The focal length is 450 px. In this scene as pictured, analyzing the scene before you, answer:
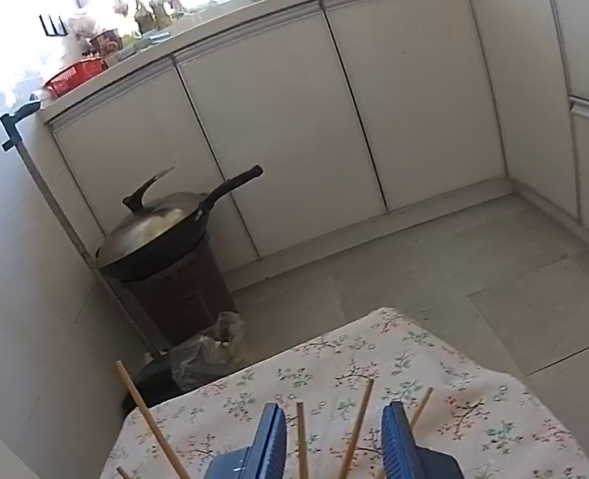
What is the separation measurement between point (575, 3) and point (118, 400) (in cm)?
134.8

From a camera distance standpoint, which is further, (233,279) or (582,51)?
(233,279)

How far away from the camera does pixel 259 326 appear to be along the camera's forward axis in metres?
1.22

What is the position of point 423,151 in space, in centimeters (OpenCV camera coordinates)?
(37.1, -26.5, 126.5)

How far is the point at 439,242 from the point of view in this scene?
4.163ft

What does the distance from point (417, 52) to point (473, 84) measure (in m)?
0.19

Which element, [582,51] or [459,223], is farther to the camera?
[459,223]

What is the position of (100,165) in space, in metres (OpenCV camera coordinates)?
(-0.549, -0.223, 1.183)

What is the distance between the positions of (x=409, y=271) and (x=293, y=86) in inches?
23.40

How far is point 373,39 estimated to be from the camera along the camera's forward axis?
3.663 ft

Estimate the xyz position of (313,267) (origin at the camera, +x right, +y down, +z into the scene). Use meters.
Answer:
(0.060, 0.087, 1.394)

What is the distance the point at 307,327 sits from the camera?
1139 mm

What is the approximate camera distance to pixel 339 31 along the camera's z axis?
110.3cm

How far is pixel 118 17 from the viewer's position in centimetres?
153.9

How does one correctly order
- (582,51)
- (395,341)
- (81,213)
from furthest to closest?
(81,213)
(582,51)
(395,341)

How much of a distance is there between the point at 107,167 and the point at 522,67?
1.13m

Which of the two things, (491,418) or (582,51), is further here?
(582,51)

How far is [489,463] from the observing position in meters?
0.37

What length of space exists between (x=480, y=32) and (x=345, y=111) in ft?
1.51

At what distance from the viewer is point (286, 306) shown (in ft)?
4.14

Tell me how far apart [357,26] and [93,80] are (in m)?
0.71

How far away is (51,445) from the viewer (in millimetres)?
703

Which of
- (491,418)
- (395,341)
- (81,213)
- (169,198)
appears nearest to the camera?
(491,418)
